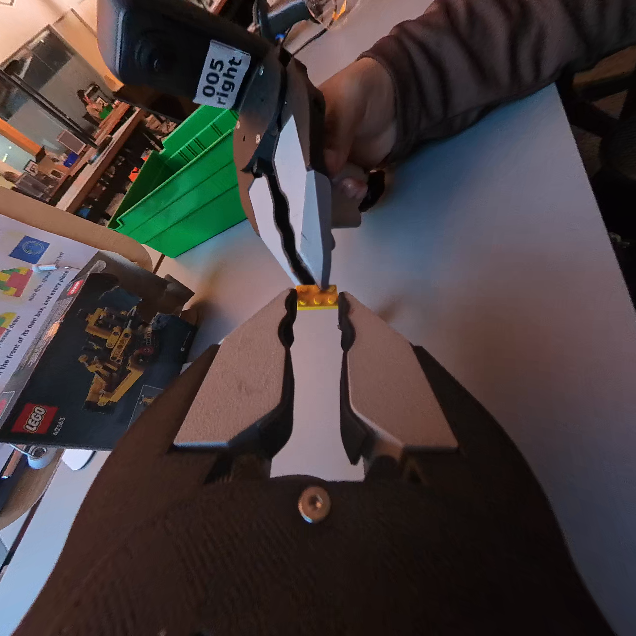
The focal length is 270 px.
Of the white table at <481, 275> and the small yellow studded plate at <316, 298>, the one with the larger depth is the white table.
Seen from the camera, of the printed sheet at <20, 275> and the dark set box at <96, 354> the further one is the printed sheet.
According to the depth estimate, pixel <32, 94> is 165.8 cm from the camera.
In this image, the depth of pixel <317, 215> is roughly 14.8 cm.
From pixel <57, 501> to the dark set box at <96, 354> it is 25.0 cm.
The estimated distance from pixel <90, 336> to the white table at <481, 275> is 32.2 cm.
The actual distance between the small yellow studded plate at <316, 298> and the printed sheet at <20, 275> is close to 36.4 cm.
